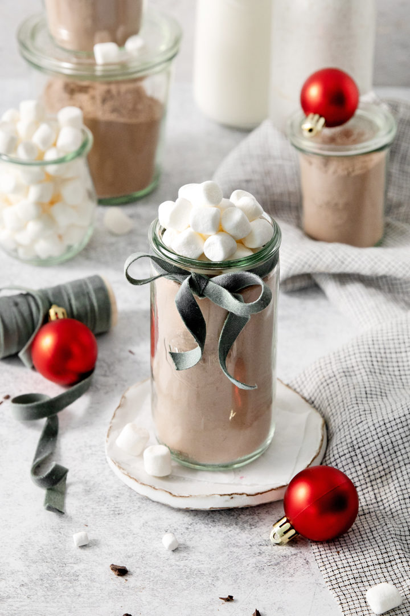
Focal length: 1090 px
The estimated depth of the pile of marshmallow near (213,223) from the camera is 52.6 centimeters.
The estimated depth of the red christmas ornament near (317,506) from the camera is 54.5 centimeters.
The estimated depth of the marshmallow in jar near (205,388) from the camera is 56.2 centimeters.
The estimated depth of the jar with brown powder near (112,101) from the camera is 79.4 centimeters.
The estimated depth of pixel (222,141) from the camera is 94.1 centimeters.
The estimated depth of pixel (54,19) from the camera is 78.3 centimeters.
